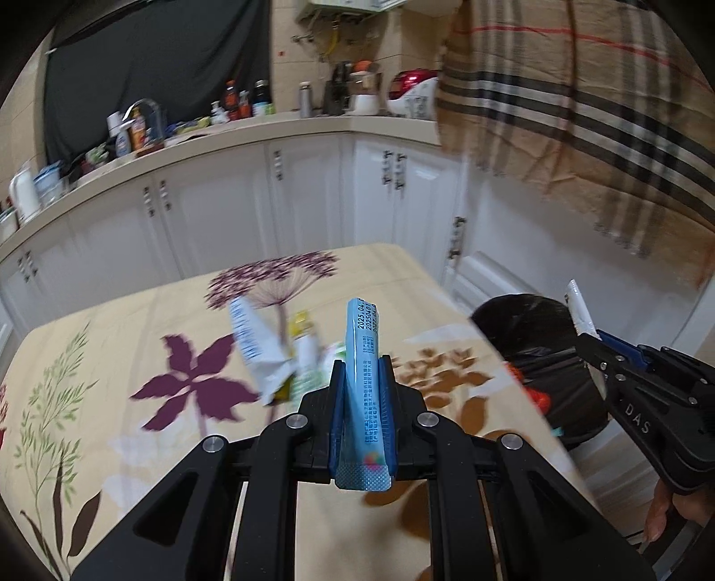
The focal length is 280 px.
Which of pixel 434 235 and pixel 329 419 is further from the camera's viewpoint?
pixel 434 235

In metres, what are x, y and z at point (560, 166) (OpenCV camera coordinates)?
(0.310, -0.208, 0.305)

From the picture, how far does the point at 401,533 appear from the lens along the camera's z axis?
118 mm

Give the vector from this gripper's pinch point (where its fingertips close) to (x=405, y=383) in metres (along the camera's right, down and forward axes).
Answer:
(0.035, 0.031, 0.077)

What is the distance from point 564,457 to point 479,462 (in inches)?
6.34

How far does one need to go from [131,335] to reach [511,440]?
36.3cm

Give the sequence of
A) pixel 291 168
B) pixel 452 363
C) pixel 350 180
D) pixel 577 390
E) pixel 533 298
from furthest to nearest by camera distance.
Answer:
pixel 350 180 → pixel 291 168 → pixel 533 298 → pixel 577 390 → pixel 452 363

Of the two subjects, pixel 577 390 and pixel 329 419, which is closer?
pixel 329 419

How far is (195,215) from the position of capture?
2.791 feet

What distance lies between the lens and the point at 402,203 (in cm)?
83.5

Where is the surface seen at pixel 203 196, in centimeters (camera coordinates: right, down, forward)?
(-57.6, -37.6, 82.6)

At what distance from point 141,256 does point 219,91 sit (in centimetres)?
96.6

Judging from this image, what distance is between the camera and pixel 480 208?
1.854ft

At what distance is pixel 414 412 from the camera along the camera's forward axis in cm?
8.5

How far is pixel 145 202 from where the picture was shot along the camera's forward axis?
70.8cm

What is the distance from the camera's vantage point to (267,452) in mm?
62

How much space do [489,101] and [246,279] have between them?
0.52m

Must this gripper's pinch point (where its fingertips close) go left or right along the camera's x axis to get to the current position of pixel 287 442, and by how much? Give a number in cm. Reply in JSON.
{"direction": "left", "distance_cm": 2.1}

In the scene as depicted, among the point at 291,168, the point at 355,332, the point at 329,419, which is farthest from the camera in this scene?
the point at 291,168

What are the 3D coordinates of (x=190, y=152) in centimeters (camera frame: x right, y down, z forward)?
(-57.9, -50.0, 69.5)

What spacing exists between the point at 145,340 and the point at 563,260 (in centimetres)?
65.6

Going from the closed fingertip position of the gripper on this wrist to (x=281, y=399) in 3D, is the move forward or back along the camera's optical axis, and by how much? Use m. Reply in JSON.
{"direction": "forward", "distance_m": 0.065}

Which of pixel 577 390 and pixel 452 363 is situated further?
pixel 577 390

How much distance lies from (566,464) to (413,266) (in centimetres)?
27.9

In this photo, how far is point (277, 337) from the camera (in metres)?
0.23

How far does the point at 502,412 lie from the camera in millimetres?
180

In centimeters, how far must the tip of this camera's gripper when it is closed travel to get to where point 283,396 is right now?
9.3
